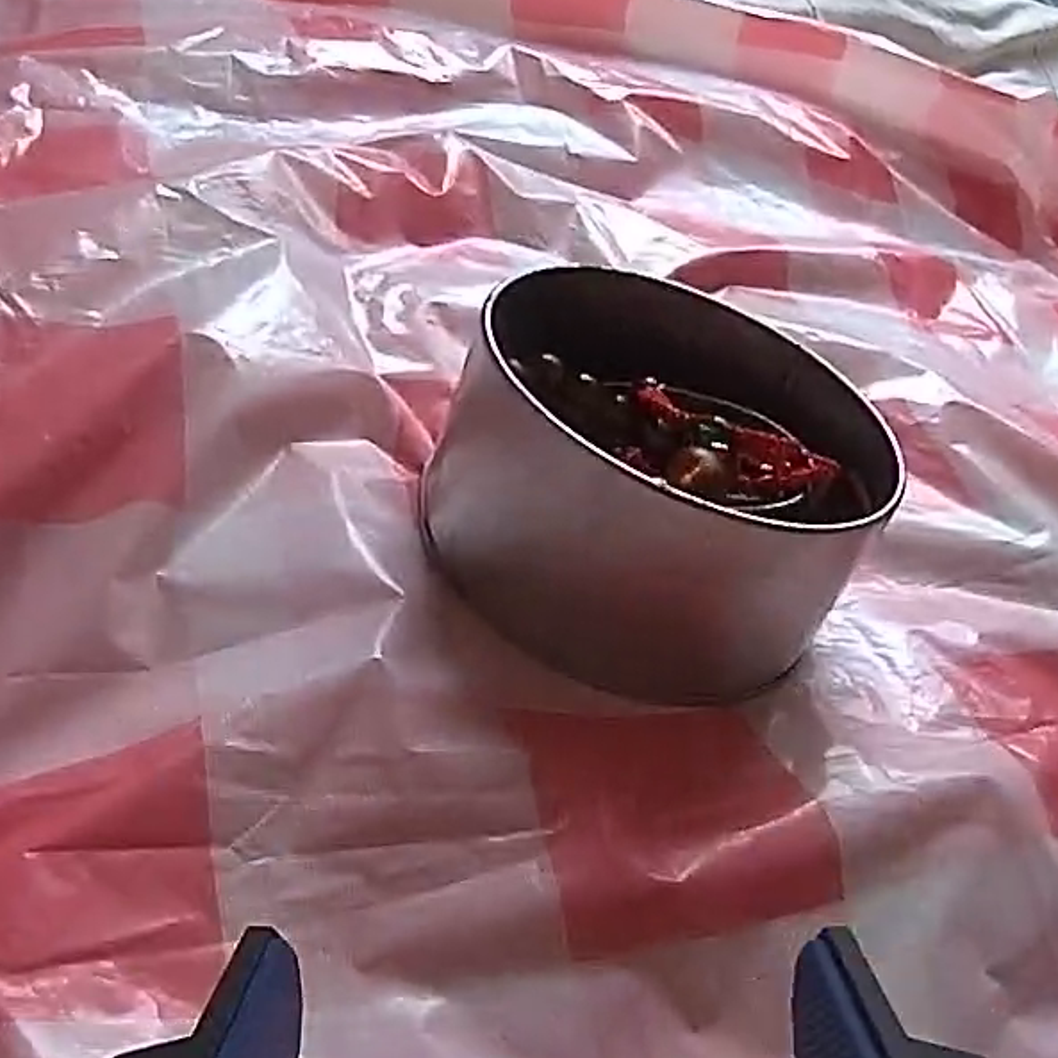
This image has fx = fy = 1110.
Set the gripper width for the round metal tin at (x=618, y=582): how wide is it (mm)? Reply in plain English.
Answer:
Maybe 87mm.
Give the pixel coordinates of the red-and-white checked plastic sheet.
Answer:
(x=49, y=867)
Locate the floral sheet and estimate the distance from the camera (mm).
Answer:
I don't see any floral sheet in this image.
